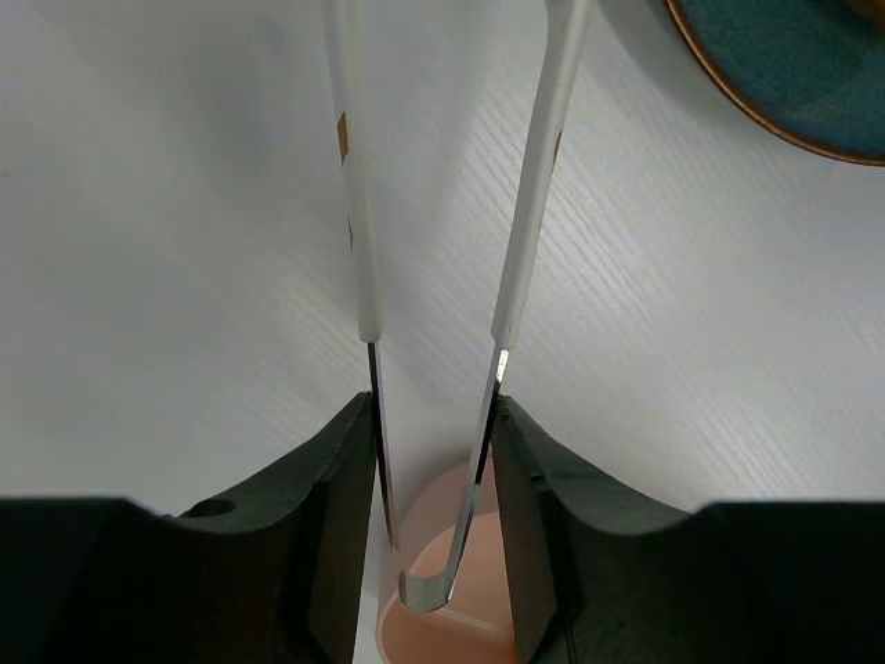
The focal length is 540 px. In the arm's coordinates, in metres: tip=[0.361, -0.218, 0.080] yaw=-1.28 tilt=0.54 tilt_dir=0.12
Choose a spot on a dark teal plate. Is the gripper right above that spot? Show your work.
Dark teal plate: pixel (799, 62)
Spot straight below the gripper: (422, 329)
Error right in the image ≈ 0.119 m
Error up in the image ≈ 0.096 m
Image right, in the arm's axes = (cos(yaw), sin(yaw)) = (cos(-1.28), sin(-1.28)) = (0.287, -0.958)
Image up, in the arm's axes = (-sin(yaw), cos(yaw)) = (0.958, 0.287)
Move = error right × image right + error up × image up = 0.119 × (0.287, -0.958) + 0.096 × (0.958, 0.287) = (0.126, -0.086) m
New position = tip + move = (0.361, -0.218) + (0.126, -0.086) = (0.487, -0.304) m
Length of the move = √(0.126² + (-0.086)²) = 0.153 m
Lined up (within 0.02 m)? 0.153 ≥ 0.02, so no
